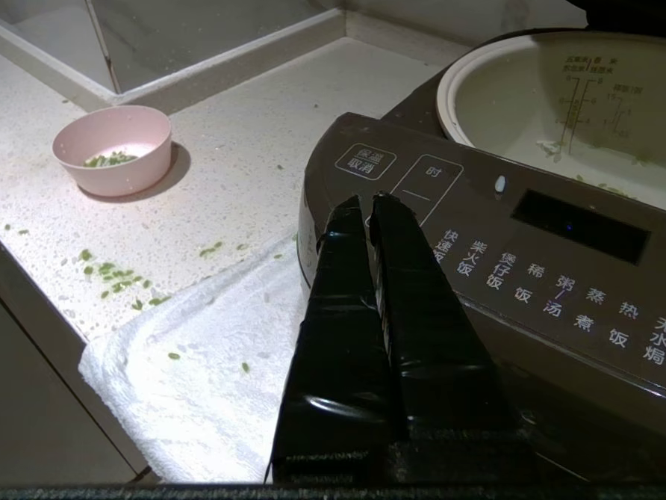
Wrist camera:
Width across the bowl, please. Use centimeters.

12.2

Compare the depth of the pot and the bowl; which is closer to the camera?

pot

